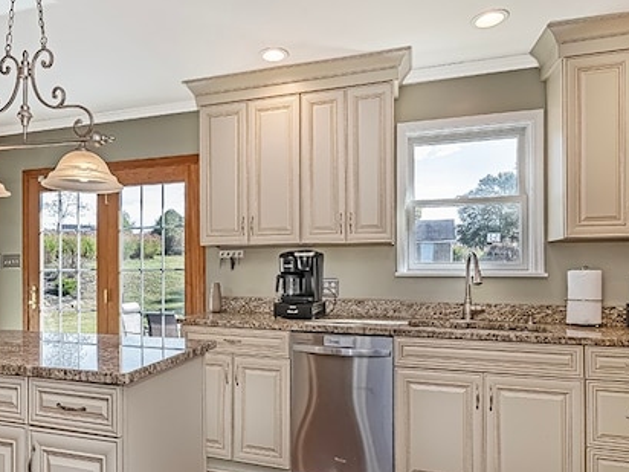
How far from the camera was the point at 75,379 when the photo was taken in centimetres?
155

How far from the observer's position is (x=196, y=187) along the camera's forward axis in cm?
408

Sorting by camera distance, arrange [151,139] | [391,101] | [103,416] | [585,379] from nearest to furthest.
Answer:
[103,416] < [585,379] < [391,101] < [151,139]

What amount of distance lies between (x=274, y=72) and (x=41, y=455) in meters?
2.71

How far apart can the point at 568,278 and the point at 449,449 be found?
4.05 feet

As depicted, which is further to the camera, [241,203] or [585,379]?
[241,203]

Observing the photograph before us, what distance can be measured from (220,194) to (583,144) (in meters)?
2.17

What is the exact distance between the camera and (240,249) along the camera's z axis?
3897mm

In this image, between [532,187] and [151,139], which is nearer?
[532,187]

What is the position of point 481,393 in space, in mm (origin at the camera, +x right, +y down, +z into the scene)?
(855, 821, 2808)

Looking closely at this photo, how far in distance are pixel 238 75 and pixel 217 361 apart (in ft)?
6.20

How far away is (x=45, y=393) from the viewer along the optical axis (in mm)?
1586

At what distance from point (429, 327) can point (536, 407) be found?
2.27 ft

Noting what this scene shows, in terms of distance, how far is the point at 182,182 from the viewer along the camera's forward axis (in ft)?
13.5

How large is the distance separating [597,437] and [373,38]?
2382 mm

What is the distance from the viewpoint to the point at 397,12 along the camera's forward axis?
289cm

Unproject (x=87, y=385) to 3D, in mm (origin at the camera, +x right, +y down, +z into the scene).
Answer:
(-711, 468, 1548)

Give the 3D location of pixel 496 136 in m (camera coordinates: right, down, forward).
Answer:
(1.14, -0.62, 3.62)

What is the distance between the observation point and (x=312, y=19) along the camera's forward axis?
9.47 feet

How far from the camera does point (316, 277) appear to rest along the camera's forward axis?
3.45 meters

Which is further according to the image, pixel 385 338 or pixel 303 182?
pixel 303 182

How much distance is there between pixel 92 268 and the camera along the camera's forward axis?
425cm

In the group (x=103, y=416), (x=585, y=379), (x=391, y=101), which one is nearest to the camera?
(x=103, y=416)
